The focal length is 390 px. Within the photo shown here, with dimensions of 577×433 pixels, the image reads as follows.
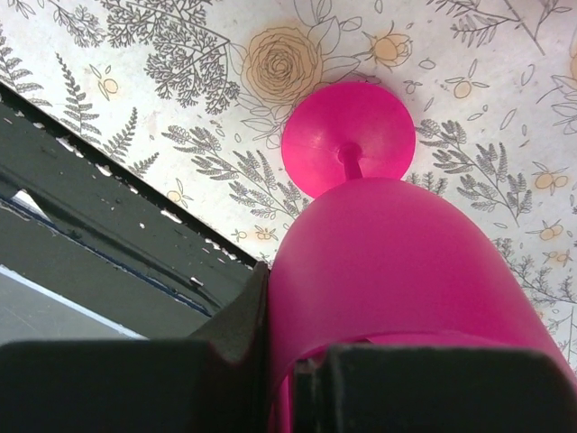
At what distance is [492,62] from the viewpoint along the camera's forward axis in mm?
203

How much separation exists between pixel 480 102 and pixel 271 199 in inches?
5.18

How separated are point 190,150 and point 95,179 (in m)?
0.064

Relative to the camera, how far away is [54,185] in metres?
0.238

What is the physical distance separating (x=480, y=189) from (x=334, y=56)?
0.421 feet

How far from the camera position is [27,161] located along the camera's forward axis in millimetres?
227

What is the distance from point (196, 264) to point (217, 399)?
24.8 centimetres

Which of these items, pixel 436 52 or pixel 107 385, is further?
pixel 436 52

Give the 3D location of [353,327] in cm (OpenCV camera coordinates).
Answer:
(1.3, 2.3, 7.9)

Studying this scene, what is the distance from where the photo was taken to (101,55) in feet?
0.639

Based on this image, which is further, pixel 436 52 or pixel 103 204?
pixel 103 204

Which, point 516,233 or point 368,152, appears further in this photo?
point 516,233

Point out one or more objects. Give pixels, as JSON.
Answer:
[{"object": "wine glass", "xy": [401, 271]}]

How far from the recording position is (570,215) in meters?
0.264

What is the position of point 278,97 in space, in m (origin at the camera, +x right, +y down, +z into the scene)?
(-0.006, -0.064, 0.211)

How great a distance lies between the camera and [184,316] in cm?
30.9

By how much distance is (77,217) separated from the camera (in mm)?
252

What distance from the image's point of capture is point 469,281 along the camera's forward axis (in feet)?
0.286
